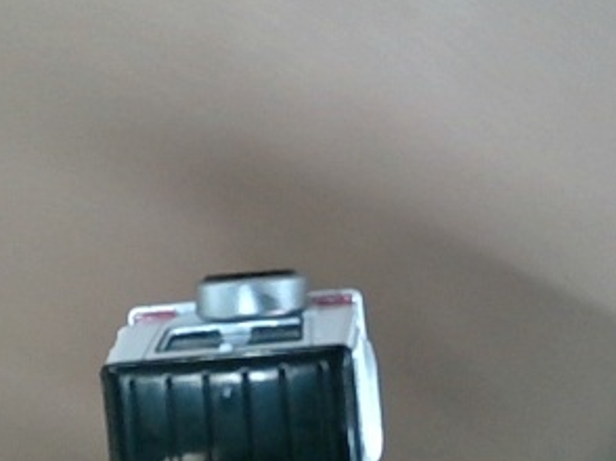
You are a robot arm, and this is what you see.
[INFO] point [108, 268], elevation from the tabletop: 0 cm.
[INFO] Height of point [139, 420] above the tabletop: 20 cm.
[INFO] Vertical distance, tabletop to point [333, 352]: 19 cm.
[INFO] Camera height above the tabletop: 33 cm.
